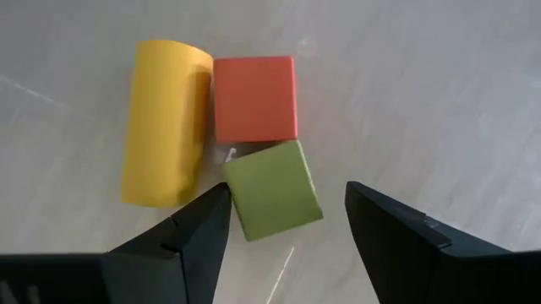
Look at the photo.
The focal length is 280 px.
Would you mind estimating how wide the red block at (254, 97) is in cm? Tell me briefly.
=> Best guess: 2.8 cm.
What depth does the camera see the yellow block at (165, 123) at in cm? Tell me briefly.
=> Somewhere near 9.7 cm.
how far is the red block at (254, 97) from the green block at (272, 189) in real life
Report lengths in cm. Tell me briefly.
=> About 3.2 cm apart.
